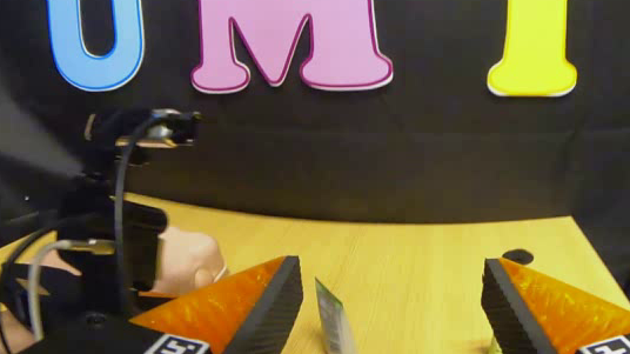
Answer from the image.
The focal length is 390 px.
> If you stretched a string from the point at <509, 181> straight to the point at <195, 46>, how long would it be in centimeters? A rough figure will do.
63 centimeters
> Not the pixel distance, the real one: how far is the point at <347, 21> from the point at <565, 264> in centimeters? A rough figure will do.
58 centimeters
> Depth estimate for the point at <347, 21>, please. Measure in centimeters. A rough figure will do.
54 centimeters
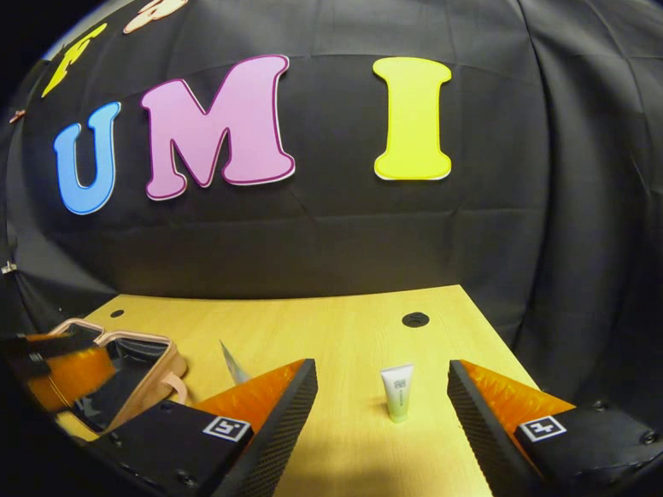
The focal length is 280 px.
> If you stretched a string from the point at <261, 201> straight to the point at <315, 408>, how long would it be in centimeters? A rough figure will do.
44 centimeters
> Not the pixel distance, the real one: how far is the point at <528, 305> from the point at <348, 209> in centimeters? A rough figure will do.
59 centimeters
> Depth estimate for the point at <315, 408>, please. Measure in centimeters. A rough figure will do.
33 centimeters
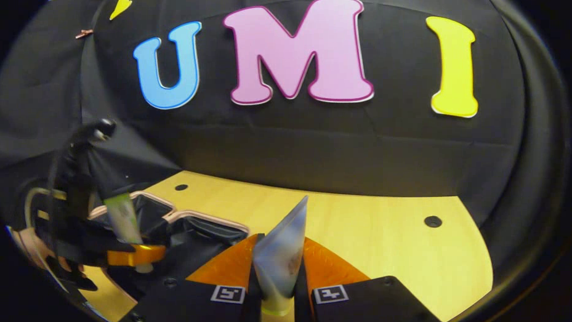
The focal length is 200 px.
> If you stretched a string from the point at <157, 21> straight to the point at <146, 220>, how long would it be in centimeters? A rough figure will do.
72 centimeters
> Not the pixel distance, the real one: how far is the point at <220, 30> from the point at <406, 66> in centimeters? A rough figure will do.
49 centimeters
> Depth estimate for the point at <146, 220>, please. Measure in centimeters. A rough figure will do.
40 centimeters
